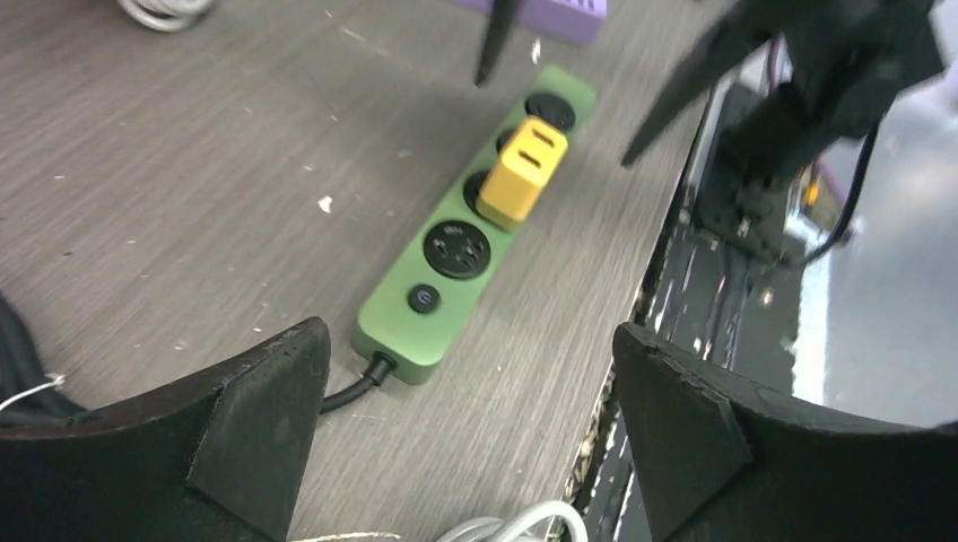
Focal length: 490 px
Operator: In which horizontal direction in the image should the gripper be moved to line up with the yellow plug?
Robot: right
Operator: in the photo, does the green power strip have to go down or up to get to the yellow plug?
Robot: up
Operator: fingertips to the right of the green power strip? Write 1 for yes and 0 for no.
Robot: 1
